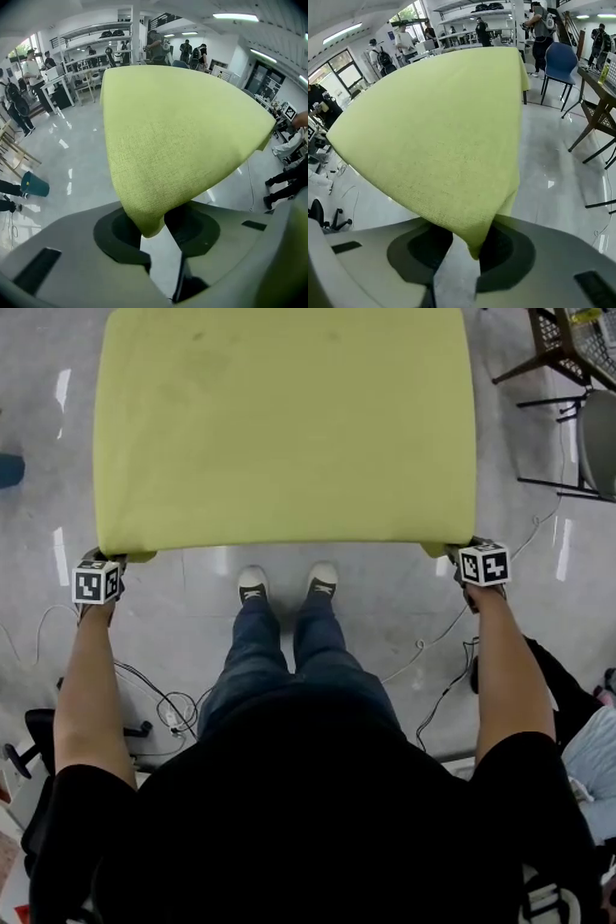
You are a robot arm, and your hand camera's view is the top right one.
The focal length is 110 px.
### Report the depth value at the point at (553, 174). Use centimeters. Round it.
Around 103 centimeters.

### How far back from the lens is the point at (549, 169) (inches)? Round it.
Around 42 inches.

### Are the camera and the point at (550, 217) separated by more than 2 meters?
No.

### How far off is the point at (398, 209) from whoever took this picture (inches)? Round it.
Around 47 inches.

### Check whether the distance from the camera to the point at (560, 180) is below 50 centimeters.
No.

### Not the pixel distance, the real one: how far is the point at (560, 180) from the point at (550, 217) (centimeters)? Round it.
Around 43 centimeters.

